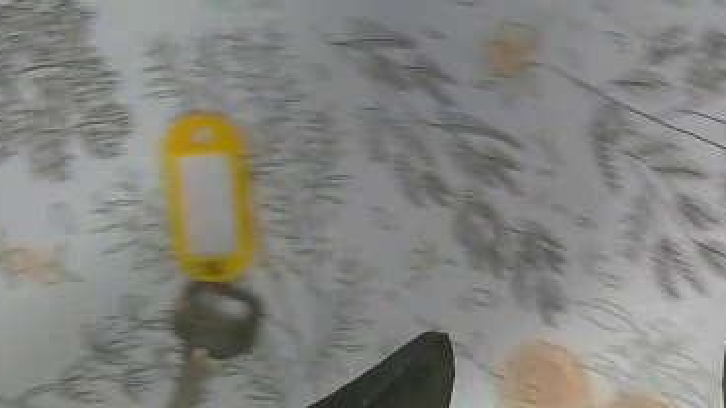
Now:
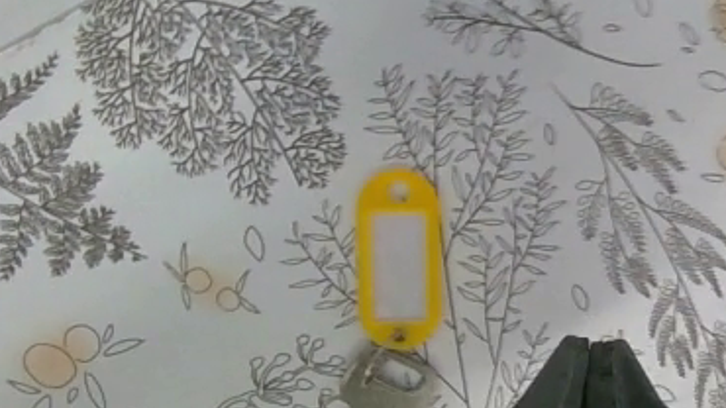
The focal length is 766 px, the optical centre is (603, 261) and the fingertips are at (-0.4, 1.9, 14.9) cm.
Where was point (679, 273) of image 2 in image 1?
[473, 180]
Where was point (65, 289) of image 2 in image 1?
out of view
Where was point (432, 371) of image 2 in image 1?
[256, 307]
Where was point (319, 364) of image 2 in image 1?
[147, 321]
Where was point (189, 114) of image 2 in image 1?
out of view
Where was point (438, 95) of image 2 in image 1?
[208, 54]
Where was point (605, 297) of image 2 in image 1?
[406, 214]
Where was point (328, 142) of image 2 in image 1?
[115, 113]
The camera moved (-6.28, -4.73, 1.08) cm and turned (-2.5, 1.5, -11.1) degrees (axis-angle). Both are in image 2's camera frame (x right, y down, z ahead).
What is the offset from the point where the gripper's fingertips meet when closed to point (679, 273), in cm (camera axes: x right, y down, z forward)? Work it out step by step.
In image 1: (473, 180)
Lens distortion: small
Corrected for the turn = (473, 180) rotated by (2.5, -1.5, 11.1) degrees = (473, 120)
Parallax in x = 473 - 679 = -206 px
Pixels from centre = 473 - 603 = -130 px
Depth = (focal length * move right - pixels from centre * move ahead) / parallax = (766 * (-6.28) - (-130) * 1.08) / (-206) = (-4810.48 - (-140.4)) / (-206) = -4670.08 / (-206) = 22.7 cm
Right of the camera = (x - centre x) * depth / focal length = (679 - 603) * 22.7 / 766 = 2.3 cm
Down from the camera = (y - centre y) * depth / focal length = (273 - 261) * 22.7 / 766 = 0.4 cm
From the fingertips = (right, down, depth) - fingertips = (2.3, 0.4, 22.7) - (-0.4, 1.9, 14.9) = (2.7, -1.5, 7.8) cm
Between the fingers? no
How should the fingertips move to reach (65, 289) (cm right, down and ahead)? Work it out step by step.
In image 1: out of view, so can't triangulate
Depth ~ 19.4 cm
Right of the camera ~ -13.8 cm
Down from the camera ~ 0.7 cm
From the fingertips = (right, down, depth) - fingertips = (-13.8, 0.7, 19.4) - (-0.4, 1.9, 14.9) = (-13.4, -1.2, 4.5) cm
Between the fingers? no
